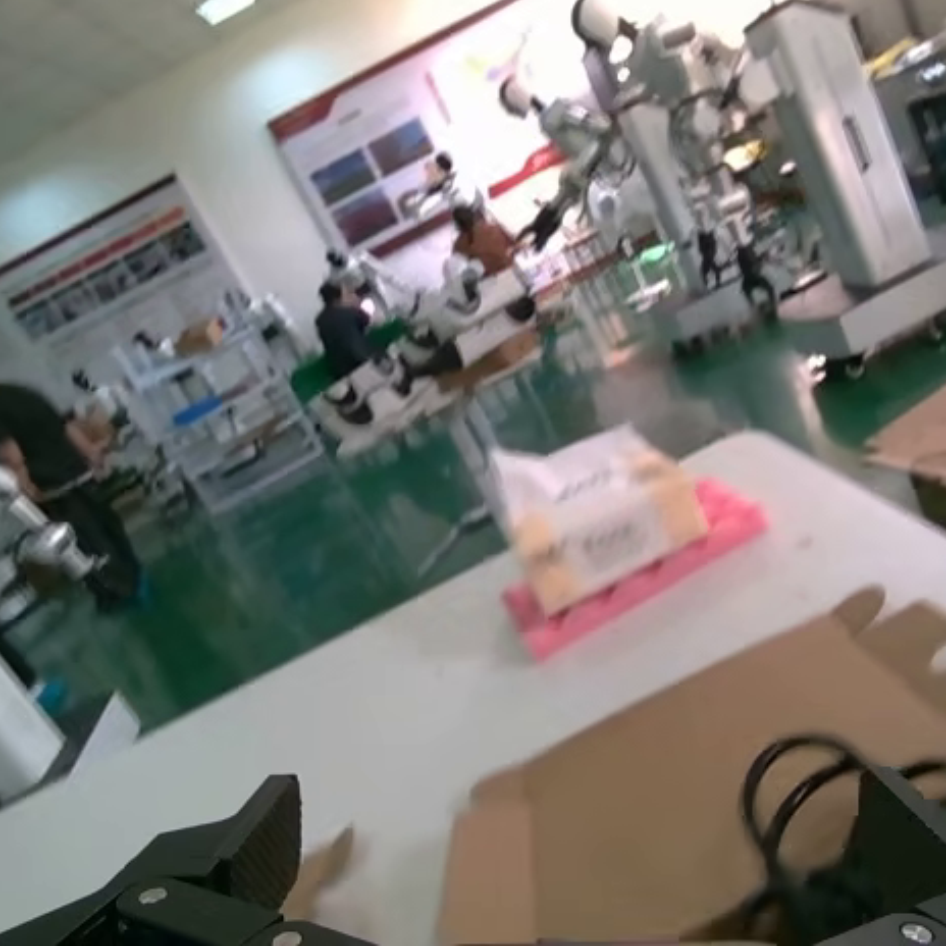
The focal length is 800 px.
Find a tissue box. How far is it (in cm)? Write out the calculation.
Location: (592, 512)
Edge pixels: (509, 540), (676, 464)
Size in pixels = √((676 − 509)² + (540 − 464)²) = 183 px
Actual size ≈ 15.4 cm
Distance = focal length × actual size / size in pixels = 800 × 15.4 / 183 = 67.3 cm
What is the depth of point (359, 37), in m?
6.486
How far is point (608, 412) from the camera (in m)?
3.865
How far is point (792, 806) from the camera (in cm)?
35.5
